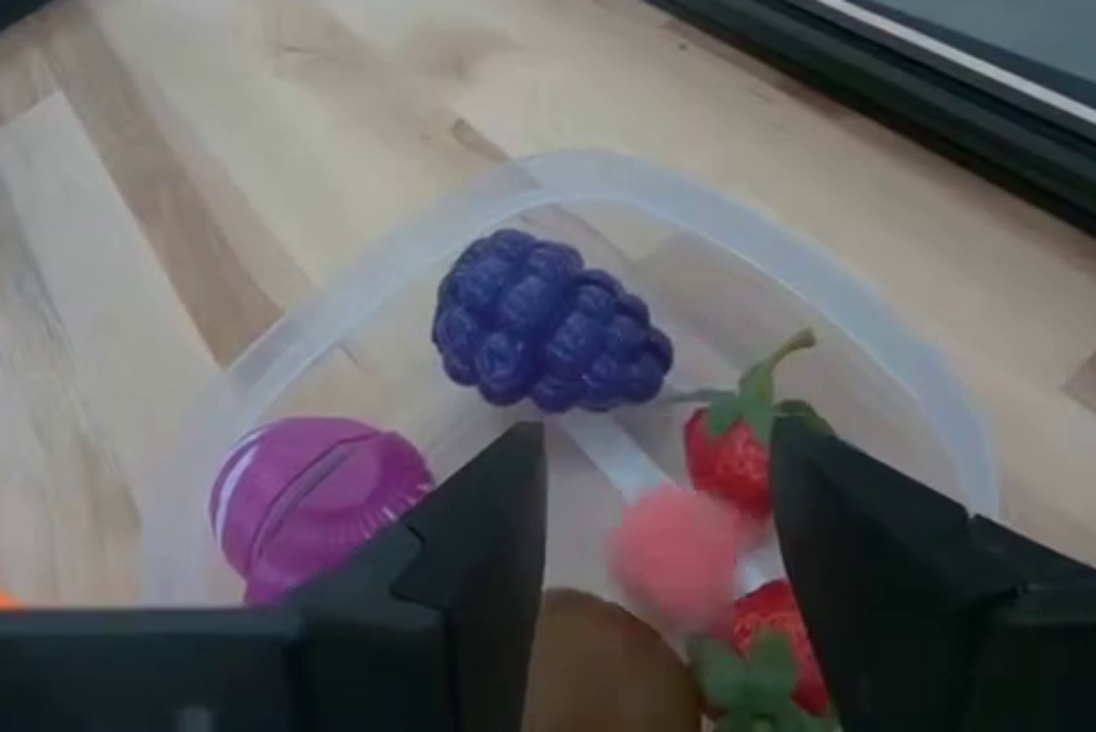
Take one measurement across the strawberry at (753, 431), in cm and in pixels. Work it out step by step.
Actual size: about 3.7 cm
Edge pixels: (746, 371), (765, 518)
Size in pixels = sqrt((765 - 746)^2 + (518 - 371)^2) = 148 px
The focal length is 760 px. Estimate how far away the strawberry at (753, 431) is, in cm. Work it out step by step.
Depth = focal length * actual size / size in pixels = 760 * 3.7 / 148 = 19.0 cm
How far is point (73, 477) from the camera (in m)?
0.257
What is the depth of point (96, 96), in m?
0.391
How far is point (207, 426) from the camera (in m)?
0.255
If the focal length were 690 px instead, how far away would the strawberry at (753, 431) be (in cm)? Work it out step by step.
Depth = focal length * actual size / size in pixels = 690 * 3.7 / 148 = 17.2 cm
